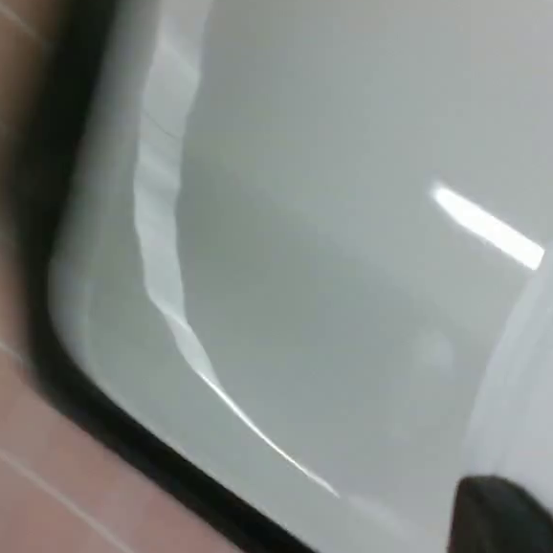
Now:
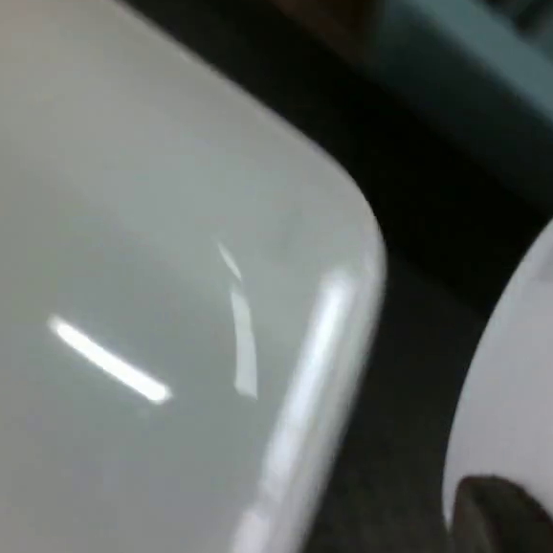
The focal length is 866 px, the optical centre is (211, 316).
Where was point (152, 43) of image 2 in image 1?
out of view
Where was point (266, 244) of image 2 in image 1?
out of view
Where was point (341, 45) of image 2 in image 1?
out of view
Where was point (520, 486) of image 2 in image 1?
on the gripper
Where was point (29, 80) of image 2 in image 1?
out of view
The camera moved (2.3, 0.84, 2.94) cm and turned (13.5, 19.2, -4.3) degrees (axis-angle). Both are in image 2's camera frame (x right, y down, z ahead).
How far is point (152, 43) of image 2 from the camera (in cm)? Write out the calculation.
Match in image 1: out of view, so can't triangulate
Depth ~ 33.2 cm
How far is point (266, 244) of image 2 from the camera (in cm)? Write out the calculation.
Match in image 1: out of view, so can't triangulate
Depth ~ 33.0 cm
